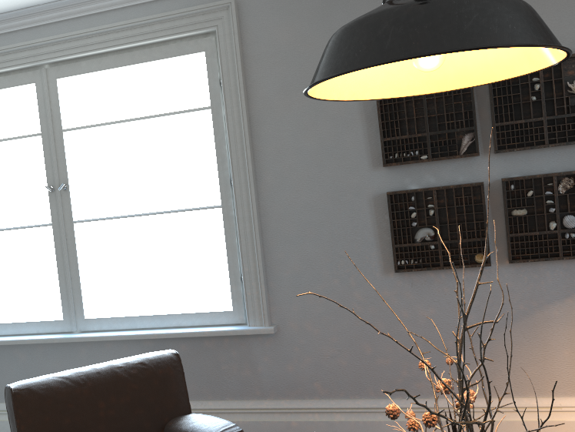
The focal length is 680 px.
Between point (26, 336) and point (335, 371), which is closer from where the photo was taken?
point (335, 371)

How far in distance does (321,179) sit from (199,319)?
1083 mm

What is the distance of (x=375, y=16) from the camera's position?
47.7 inches

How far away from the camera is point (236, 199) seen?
3767mm

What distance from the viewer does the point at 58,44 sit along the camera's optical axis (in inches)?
157

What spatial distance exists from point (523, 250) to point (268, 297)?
133cm

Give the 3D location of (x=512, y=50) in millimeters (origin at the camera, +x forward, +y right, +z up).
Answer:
(1461, 468, 344)

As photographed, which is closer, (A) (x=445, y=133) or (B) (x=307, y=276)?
(A) (x=445, y=133)

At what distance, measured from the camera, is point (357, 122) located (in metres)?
3.59

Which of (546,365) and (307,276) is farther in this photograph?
(307,276)

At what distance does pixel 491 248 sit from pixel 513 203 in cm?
24

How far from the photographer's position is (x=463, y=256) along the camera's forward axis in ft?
11.4

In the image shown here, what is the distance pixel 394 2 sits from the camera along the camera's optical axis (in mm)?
1246

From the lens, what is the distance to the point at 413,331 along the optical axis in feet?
11.7

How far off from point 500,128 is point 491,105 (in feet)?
0.43

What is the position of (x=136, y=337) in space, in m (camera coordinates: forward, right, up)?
(3.91, -0.88, -0.71)

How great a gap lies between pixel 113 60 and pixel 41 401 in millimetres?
2049

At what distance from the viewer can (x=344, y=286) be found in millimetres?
3646

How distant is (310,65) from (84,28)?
4.53ft

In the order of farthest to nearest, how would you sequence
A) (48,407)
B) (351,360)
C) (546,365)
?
(351,360), (546,365), (48,407)

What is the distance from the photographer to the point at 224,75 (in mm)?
3742

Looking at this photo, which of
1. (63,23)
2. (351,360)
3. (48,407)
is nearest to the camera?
(48,407)

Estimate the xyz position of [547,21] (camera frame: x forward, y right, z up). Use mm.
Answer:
(3335, 1231, 921)
